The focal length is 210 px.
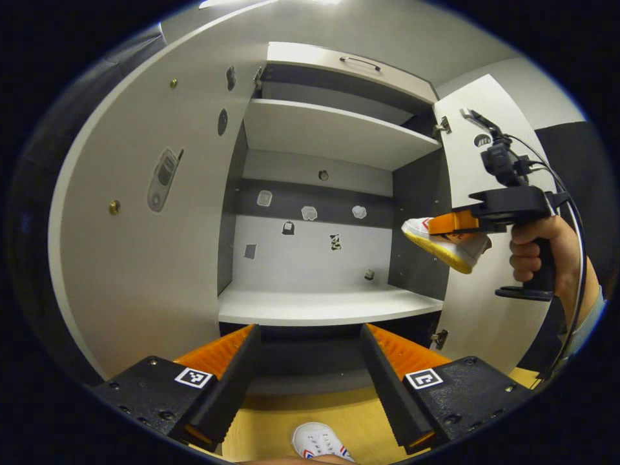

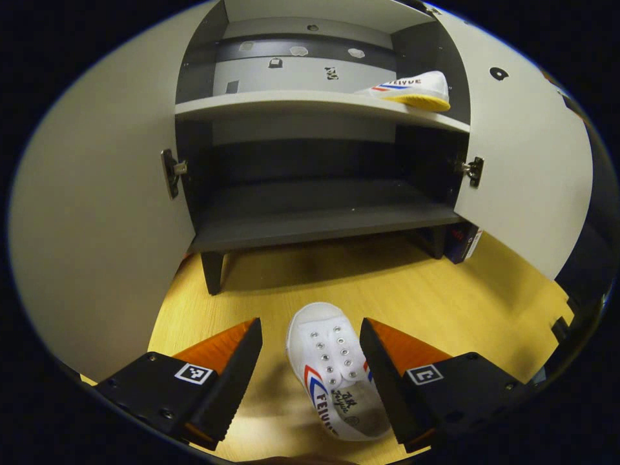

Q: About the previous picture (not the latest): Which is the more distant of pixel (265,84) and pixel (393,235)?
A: Pixel (393,235)
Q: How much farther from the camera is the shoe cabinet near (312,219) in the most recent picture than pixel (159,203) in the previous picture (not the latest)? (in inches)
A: 6.5 in
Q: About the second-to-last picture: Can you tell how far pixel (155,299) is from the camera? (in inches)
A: Approximately 3.9 in
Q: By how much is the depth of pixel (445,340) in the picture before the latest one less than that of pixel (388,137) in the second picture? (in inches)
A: 6.6 in
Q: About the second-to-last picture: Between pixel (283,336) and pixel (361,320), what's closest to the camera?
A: Pixel (361,320)
